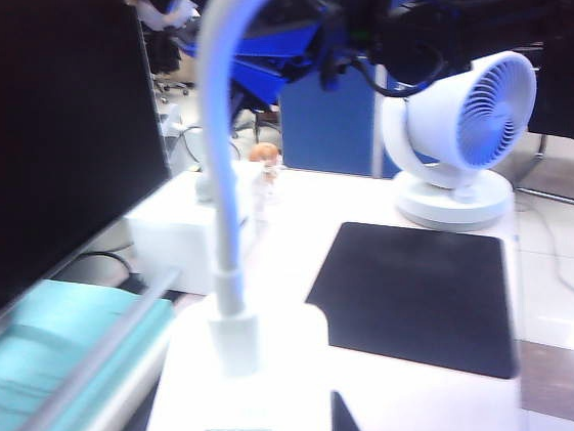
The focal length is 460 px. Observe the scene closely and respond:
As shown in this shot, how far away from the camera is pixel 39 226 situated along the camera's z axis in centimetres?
42.4

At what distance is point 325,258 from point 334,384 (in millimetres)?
256

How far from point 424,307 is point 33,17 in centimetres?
54.9

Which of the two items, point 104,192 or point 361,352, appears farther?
point 361,352

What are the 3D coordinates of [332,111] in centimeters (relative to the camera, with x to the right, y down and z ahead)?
(25.3, -58.7, 260.4)

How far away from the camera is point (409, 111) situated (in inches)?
30.81

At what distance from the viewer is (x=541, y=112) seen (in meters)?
2.281

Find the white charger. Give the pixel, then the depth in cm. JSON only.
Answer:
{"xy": [246, 381], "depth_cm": 9.0}

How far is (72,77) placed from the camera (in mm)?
445

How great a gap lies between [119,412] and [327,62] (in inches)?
14.39

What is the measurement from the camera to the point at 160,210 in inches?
26.78

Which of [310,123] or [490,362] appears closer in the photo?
[490,362]

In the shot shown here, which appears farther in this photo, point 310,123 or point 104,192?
point 310,123

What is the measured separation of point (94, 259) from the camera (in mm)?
710

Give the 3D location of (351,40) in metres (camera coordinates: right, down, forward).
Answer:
(0.051, -0.138, 0.366)

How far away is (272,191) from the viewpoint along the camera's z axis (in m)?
1.004

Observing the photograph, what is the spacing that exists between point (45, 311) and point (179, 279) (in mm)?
199

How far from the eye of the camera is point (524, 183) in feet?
8.796
